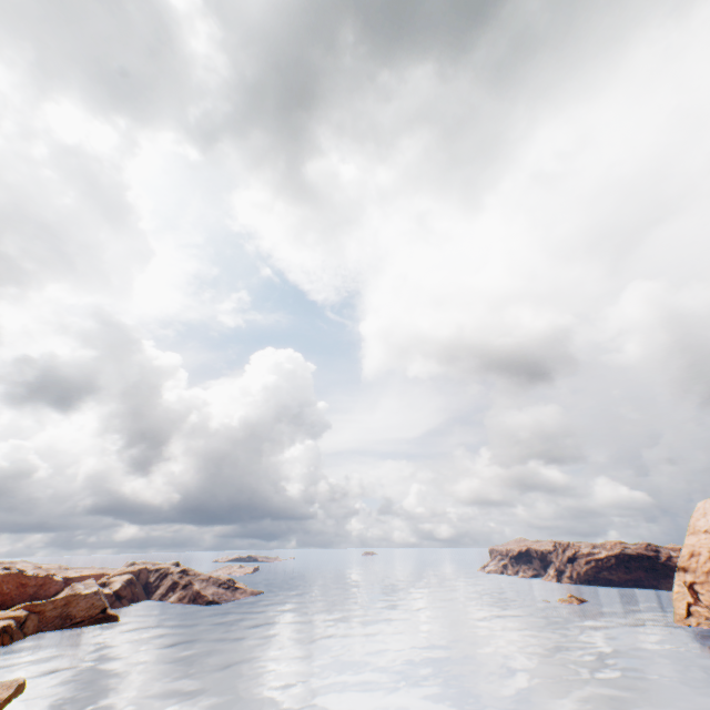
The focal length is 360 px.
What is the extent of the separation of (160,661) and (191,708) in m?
22.9

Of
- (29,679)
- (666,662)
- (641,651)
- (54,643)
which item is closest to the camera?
(29,679)

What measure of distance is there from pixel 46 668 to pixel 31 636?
29232 mm

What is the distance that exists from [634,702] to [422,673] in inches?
1094

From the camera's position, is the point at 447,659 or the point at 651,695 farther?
the point at 447,659

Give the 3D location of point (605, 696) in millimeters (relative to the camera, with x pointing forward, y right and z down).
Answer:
(47594, 33539, 45735)

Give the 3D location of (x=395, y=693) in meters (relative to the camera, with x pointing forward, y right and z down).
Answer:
(48.91, 5.58, 46.69)

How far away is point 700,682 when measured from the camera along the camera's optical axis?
168 feet

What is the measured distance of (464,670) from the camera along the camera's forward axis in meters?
56.8

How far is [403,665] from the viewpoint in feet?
195

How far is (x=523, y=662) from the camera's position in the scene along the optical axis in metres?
59.7

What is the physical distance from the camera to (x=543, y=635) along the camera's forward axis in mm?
75188

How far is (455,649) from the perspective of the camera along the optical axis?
66.8 meters

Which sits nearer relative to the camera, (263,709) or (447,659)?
(263,709)

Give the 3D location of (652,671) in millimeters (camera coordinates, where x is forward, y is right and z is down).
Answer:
(55438, 46516, 49461)

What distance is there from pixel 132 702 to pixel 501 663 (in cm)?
5579

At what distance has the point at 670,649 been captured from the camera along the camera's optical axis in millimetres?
65250

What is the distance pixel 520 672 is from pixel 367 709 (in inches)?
1070

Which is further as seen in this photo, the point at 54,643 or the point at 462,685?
the point at 54,643

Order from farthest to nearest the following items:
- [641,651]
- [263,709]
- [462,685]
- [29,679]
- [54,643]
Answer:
1. [54,643]
2. [641,651]
3. [29,679]
4. [462,685]
5. [263,709]

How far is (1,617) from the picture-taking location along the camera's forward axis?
3022 inches

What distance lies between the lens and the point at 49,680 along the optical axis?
54.8 meters

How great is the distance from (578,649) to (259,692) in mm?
57774
